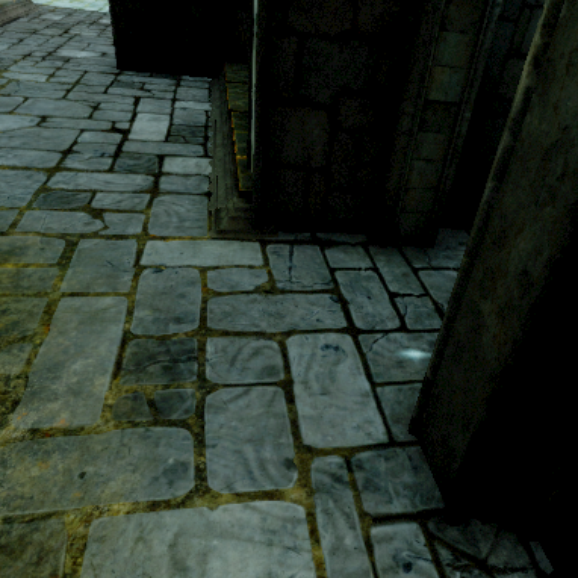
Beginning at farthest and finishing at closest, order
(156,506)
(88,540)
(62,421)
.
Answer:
1. (62,421)
2. (156,506)
3. (88,540)

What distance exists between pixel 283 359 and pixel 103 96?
609 centimetres

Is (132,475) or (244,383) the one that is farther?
(244,383)

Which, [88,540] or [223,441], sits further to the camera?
[223,441]

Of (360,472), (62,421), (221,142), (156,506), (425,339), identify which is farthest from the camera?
(221,142)

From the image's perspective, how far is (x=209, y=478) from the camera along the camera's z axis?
218 cm

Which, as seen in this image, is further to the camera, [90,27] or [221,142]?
[90,27]

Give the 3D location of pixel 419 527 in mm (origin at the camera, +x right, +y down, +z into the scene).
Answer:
(582, 1058, 2010)

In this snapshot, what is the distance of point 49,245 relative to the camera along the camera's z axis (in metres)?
3.82

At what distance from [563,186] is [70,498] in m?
2.21

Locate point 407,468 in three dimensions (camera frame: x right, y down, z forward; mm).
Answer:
(589, 888, 2269)

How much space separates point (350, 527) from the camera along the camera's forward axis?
6.55ft

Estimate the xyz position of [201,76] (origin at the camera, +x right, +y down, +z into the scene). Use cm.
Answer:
(-147, -369, 909)

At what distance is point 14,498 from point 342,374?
1.68m

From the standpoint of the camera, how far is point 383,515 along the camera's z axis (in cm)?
205

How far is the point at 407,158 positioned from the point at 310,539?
291 cm

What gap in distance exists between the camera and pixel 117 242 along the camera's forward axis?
3959 millimetres

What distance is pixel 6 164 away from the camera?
505 cm

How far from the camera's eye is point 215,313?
10.6 feet

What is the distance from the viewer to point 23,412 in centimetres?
246

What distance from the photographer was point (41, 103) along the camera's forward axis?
22.4ft

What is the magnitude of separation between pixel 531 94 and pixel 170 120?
592 cm

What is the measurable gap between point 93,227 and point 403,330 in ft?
8.55
